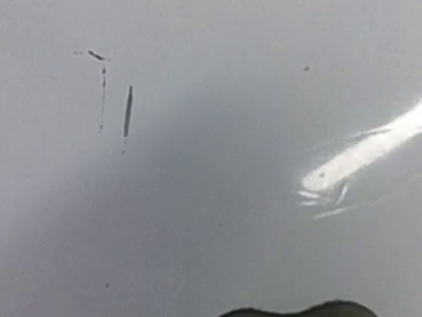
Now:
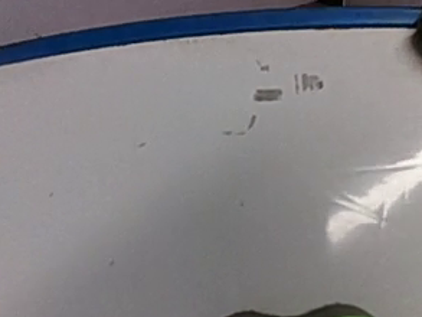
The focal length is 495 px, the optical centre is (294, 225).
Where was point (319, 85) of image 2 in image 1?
out of view
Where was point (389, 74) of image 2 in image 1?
out of view
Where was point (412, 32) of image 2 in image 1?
out of view
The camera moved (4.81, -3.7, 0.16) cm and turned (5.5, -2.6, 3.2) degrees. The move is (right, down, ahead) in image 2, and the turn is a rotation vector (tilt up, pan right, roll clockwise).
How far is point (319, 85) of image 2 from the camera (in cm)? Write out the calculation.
Same point in image 1: out of view, so can't triangulate
Depth ≈ 11.0 cm
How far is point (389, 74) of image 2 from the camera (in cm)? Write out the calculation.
Same point in image 1: out of view, so can't triangulate
Depth ≈ 11.0 cm
